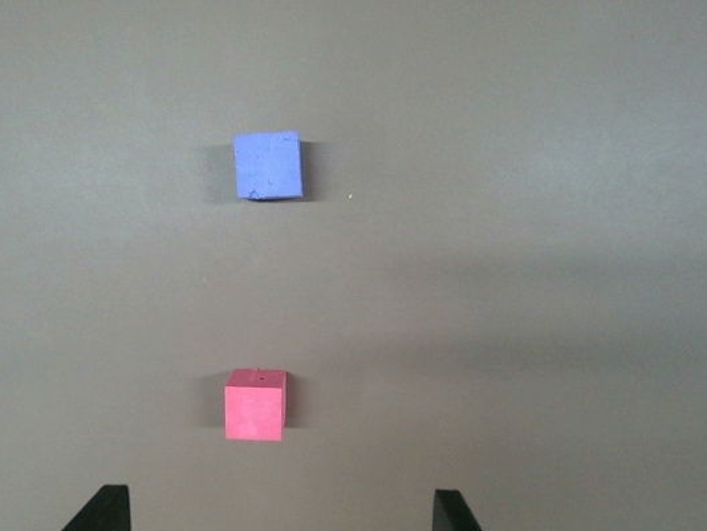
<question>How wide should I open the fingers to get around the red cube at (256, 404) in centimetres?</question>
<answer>Approximately 6.5 cm.</answer>
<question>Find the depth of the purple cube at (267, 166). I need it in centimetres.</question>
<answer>Approximately 48.8 cm.</answer>
